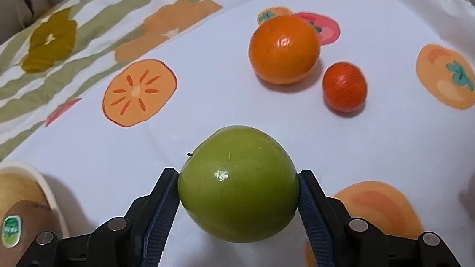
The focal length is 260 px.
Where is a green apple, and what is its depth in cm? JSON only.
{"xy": [239, 184], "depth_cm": 9.4}
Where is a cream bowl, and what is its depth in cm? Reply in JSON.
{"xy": [51, 200], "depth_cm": 14.8}
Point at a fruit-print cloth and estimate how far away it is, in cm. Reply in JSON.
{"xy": [199, 120], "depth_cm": 21.4}
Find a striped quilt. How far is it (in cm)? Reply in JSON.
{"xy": [72, 28], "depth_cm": 63.3}
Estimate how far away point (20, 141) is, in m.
0.48
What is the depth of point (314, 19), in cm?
27.4
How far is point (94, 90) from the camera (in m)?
0.26
